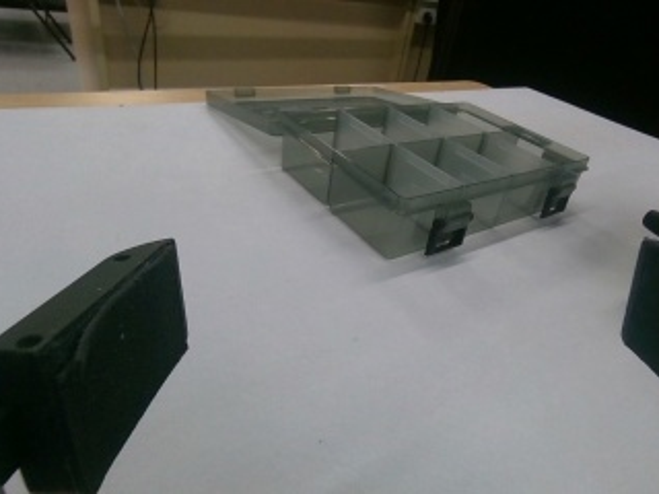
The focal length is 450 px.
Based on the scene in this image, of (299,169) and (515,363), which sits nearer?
(515,363)

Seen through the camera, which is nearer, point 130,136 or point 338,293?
point 338,293

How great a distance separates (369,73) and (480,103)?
1.460 meters

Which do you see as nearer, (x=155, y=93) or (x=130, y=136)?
(x=130, y=136)

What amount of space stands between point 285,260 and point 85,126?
0.695 feet

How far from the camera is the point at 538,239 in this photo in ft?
0.975

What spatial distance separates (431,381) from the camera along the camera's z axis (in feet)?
0.609

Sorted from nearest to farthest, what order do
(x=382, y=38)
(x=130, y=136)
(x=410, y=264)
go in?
1. (x=410, y=264)
2. (x=130, y=136)
3. (x=382, y=38)

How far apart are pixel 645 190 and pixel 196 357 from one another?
0.426 metres

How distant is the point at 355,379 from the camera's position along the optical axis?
0.181 metres

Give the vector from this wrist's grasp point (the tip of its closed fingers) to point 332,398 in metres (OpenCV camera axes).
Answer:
(-0.015, 0.056, 0.062)

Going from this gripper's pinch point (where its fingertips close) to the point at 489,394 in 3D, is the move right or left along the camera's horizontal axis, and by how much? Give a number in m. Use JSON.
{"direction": "right", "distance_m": 0.051}

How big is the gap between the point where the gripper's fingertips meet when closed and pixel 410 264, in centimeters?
14.7

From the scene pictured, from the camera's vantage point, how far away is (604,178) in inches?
16.34

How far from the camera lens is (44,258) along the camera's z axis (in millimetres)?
216

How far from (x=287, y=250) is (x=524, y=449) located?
0.490 ft

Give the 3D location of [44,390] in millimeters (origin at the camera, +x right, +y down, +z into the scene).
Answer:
(-36, 18, 59)

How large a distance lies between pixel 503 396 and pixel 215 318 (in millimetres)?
128

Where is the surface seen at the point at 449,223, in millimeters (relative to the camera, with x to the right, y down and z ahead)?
(68, -13, 247)

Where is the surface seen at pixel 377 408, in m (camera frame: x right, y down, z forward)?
(0.019, 0.062, 0.171)

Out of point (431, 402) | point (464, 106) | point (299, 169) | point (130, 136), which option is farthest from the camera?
point (464, 106)

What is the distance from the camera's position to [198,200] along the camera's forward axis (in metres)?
0.279

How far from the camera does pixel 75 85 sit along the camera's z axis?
2379 mm

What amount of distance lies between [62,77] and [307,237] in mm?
2750

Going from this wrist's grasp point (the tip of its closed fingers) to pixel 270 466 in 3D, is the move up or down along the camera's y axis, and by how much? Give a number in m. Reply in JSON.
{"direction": "down", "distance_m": 0.070}

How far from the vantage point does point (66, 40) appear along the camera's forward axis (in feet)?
9.278

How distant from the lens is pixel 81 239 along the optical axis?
0.759 feet
